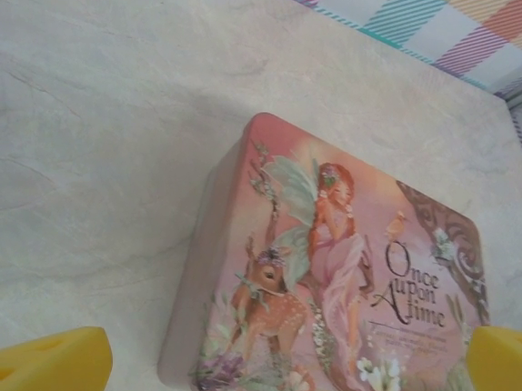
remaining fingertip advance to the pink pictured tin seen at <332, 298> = 4 in
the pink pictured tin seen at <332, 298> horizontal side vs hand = right
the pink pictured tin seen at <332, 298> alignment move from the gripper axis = right: 1 in / down: 3 in
